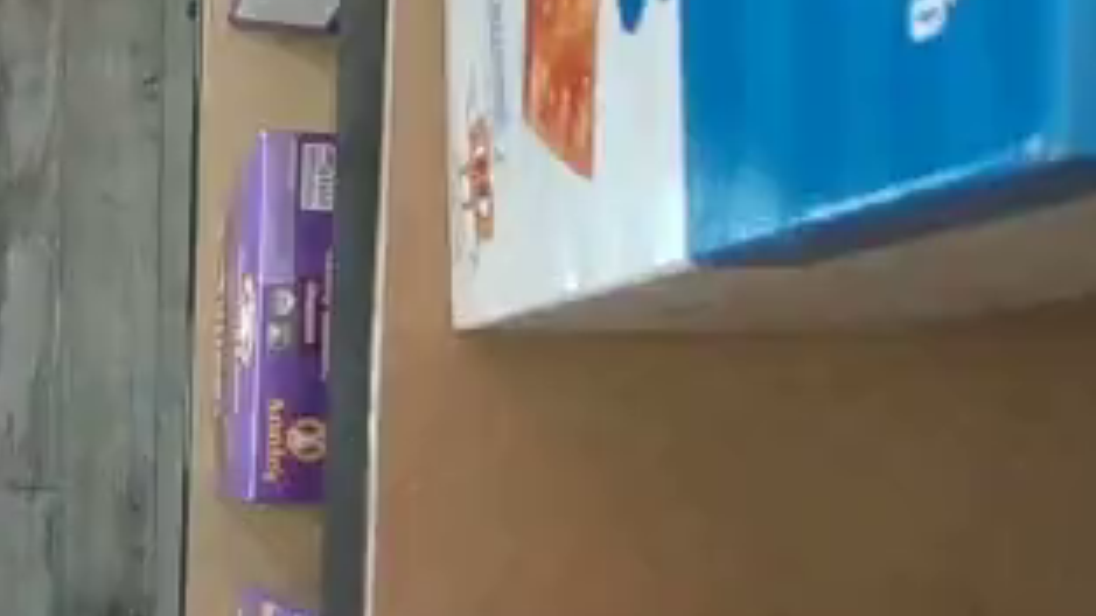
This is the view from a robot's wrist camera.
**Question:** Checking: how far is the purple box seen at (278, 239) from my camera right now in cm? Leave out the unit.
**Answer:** 77.7

